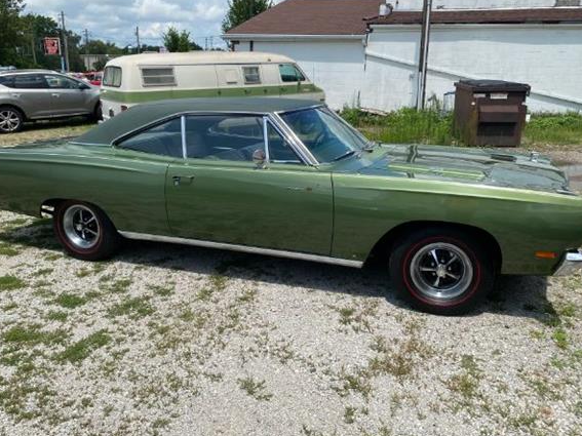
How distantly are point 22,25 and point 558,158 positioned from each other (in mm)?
34874

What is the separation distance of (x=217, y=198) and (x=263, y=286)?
0.82 metres

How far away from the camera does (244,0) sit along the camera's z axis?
29716mm

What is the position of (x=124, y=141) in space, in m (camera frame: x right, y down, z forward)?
(-1.45, -0.67, 4.34)

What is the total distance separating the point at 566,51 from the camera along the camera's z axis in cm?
1434

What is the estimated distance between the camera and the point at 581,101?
14558 millimetres

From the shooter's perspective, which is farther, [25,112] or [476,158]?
[25,112]

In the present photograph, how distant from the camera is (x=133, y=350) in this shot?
3.23 m

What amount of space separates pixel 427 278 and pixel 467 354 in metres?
0.63

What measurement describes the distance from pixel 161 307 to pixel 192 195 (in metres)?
0.89

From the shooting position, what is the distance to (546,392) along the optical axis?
112 inches

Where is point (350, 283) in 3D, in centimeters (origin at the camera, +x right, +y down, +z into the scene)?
(49, 54, 414)

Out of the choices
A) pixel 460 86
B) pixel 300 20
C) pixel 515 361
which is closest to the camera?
pixel 515 361

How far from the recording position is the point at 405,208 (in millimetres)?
3411

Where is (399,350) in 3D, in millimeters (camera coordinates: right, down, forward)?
(692, 843, 3230)

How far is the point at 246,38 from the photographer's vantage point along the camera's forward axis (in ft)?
60.2

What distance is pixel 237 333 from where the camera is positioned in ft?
11.2

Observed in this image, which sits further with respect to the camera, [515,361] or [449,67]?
[449,67]

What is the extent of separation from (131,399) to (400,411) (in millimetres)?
1467

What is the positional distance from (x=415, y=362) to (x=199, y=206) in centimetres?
196

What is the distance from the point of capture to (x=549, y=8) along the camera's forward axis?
1553cm

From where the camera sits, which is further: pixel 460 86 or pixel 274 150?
pixel 460 86

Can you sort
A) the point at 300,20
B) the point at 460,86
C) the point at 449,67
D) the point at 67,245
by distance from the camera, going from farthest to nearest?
the point at 300,20, the point at 449,67, the point at 460,86, the point at 67,245
